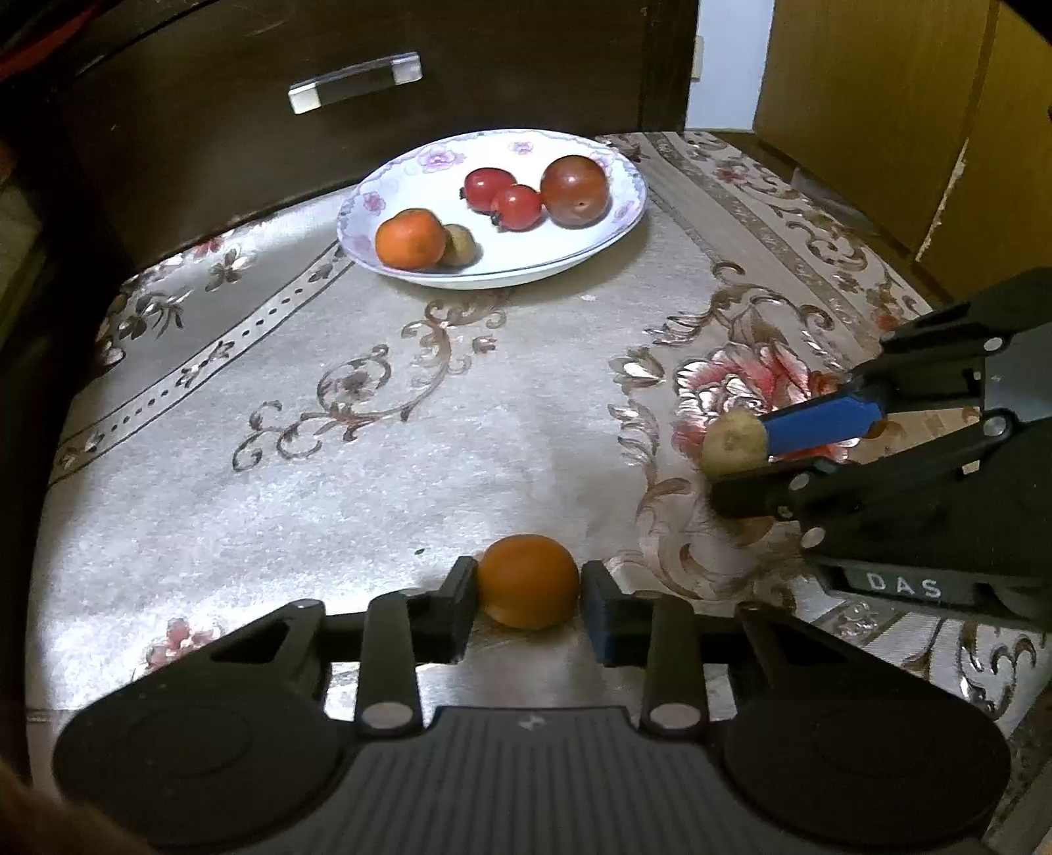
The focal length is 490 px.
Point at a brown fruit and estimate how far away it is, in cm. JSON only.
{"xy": [527, 574], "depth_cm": 13.6}
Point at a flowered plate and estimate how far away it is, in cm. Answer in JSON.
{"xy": [429, 173], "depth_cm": 29.6}
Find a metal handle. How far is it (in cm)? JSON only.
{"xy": [374, 75], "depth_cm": 23.9}
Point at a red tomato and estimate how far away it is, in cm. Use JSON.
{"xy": [517, 206], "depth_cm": 25.3}
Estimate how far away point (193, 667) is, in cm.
6.2
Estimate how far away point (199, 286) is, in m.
0.278
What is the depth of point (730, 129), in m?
0.740
